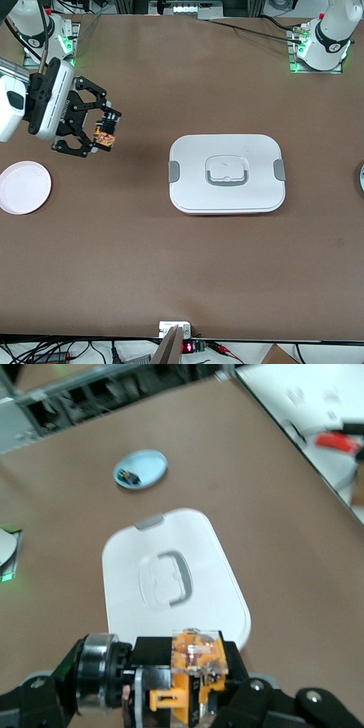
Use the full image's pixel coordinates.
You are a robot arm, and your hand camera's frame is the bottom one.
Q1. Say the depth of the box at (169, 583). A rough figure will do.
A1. The camera is 54cm from the box at (169, 583).

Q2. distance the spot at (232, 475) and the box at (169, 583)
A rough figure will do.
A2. roughly 50cm

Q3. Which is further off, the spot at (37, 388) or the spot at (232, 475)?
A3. That's the spot at (37, 388).

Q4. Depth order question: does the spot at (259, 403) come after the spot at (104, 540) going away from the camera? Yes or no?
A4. yes

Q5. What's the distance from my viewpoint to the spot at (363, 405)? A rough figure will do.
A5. Its depth is about 98cm.

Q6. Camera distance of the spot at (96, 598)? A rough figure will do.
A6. Close to 75cm.

